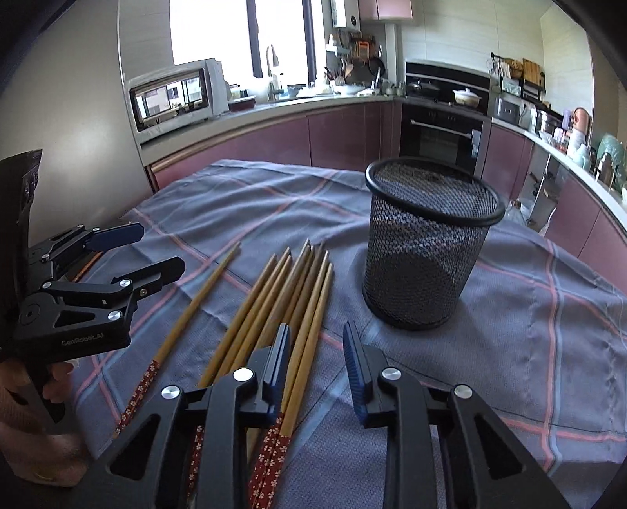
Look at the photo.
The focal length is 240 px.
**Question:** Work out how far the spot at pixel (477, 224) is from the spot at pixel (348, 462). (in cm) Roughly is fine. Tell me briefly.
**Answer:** Looks like 14 centimeters.

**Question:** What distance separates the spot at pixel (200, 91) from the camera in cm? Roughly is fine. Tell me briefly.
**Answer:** It's 61 centimeters away.

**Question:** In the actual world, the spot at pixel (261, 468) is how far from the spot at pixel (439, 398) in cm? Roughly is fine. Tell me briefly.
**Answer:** The distance is about 10 centimeters.

